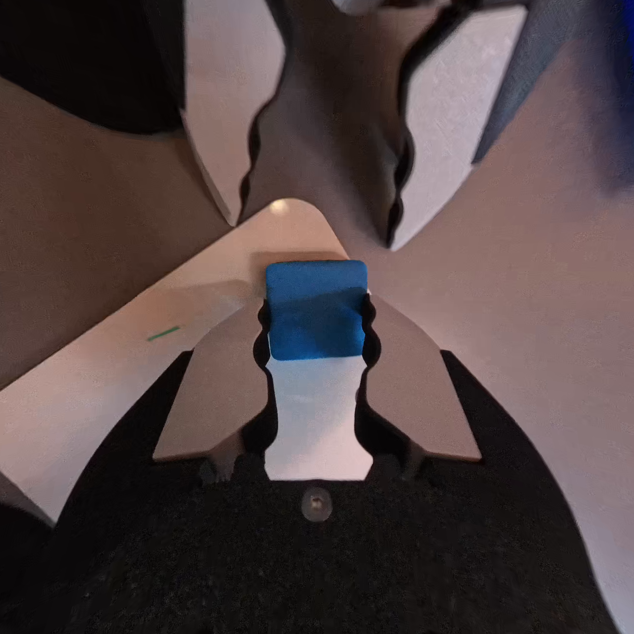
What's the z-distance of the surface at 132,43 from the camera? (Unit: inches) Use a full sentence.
The camera sees the surface at 132,43 at a depth of 4.5 inches.
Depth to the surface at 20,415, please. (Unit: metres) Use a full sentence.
The z-distance from the camera to the surface at 20,415 is 0.149 metres.
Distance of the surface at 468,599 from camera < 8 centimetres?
Yes.
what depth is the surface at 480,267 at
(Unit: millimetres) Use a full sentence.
Along the camera's viewing axis, the surface at 480,267 is 160 millimetres out.
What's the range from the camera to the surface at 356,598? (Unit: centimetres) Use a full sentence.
The camera is separated from the surface at 356,598 by 3.9 centimetres.
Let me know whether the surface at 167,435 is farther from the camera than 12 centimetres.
No.
